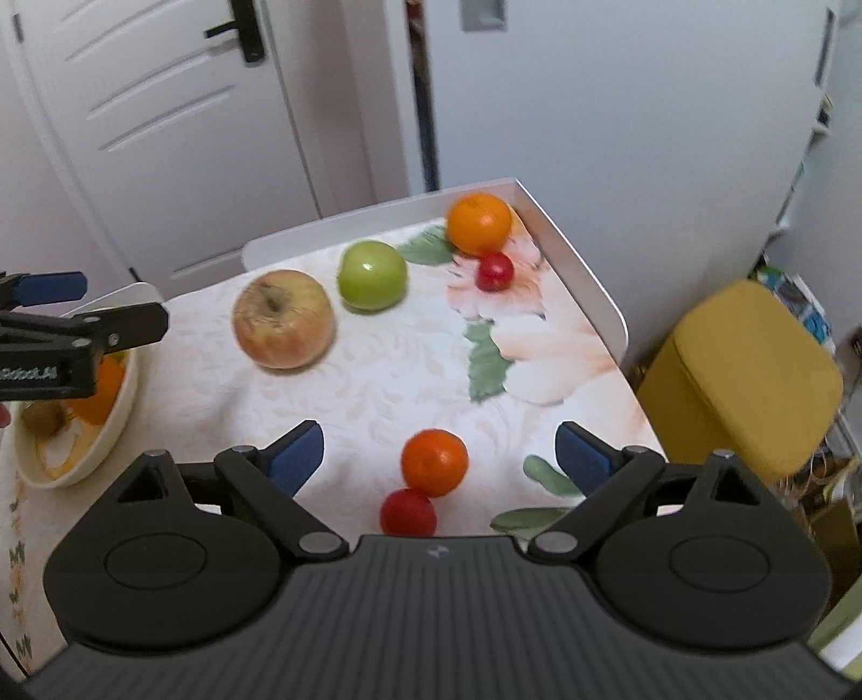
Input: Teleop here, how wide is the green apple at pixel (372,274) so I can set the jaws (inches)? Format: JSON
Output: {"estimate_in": 2.1}
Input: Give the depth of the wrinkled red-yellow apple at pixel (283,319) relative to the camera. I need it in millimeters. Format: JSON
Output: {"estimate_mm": 249}
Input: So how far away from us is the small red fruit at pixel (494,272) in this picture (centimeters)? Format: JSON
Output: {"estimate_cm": 30.8}
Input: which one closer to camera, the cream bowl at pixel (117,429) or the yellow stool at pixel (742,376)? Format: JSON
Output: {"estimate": "cream bowl"}
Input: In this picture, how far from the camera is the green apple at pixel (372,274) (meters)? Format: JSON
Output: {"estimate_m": 0.288}
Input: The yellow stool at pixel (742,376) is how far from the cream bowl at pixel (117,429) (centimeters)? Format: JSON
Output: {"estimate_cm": 89.9}
